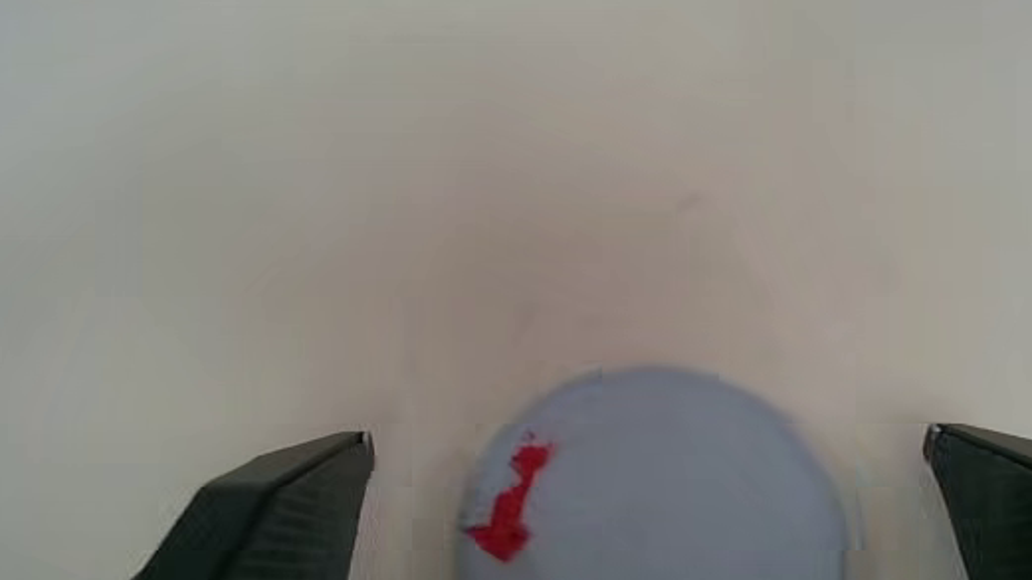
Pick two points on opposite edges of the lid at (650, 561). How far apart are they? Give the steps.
Actual size ≈ 4.7 cm
Opposite edges: (456, 561), (844, 561)
Size in the image = 844 - 456 = 388 px
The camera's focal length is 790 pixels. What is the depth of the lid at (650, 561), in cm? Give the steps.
Distance = focal length · actual size / size in the image = 790 · 4.7 / 388 = 9.6 cm
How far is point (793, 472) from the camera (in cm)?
10.1
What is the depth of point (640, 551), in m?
0.09
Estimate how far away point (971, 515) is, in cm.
8.9
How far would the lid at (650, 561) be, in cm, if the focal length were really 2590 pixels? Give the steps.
Distance = focal length · actual size / size in the image = 2590 · 4.7 / 388 = 31.4 cm
